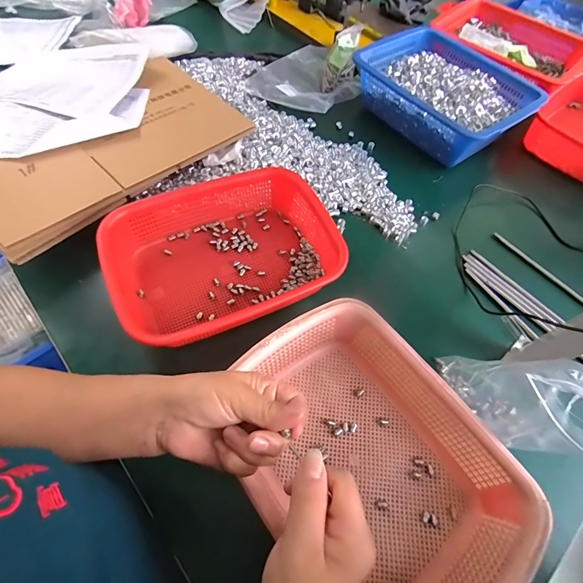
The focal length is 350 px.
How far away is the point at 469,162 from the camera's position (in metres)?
0.675

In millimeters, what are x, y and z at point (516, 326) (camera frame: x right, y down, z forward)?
(324, 50, 506)

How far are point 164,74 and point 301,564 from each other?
76.7cm

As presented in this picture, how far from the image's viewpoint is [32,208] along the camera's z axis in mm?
466

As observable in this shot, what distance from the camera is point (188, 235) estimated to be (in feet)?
1.725

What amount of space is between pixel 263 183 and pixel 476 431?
41.6 cm

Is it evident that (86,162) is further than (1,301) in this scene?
No

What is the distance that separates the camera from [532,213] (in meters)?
0.615

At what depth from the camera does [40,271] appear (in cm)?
46.7

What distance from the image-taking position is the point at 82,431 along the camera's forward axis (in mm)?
283

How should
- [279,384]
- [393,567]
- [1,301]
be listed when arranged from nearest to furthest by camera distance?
[279,384]
[393,567]
[1,301]

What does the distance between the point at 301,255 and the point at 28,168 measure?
1.342ft

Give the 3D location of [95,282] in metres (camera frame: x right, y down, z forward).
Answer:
(-0.282, -0.013, 0.507)

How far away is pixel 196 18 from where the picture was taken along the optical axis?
0.914 m

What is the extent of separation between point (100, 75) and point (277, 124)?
32.9cm

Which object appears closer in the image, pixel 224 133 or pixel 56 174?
pixel 56 174

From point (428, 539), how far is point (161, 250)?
1.569 feet

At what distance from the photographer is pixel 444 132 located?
24.17 inches

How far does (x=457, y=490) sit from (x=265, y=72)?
2.623 ft

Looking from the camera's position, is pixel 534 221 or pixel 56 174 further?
pixel 534 221

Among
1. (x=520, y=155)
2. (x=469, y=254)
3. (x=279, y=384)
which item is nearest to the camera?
(x=279, y=384)

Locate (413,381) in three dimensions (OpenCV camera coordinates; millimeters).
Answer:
(137, 102, 397)

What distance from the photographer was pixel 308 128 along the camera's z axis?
688 millimetres
